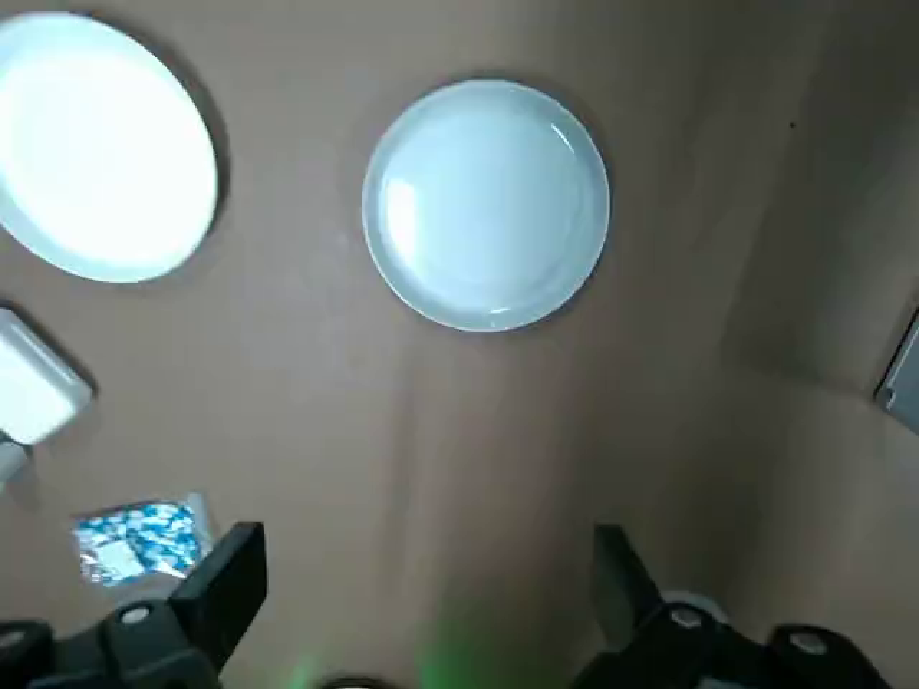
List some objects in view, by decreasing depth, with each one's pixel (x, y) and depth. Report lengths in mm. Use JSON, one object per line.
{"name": "blue and white packet", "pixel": [118, 546], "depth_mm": 564}
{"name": "white plastic container", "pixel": [40, 394], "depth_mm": 466}
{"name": "white plate", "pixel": [487, 203], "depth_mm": 427}
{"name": "white plate", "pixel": [109, 172], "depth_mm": 418}

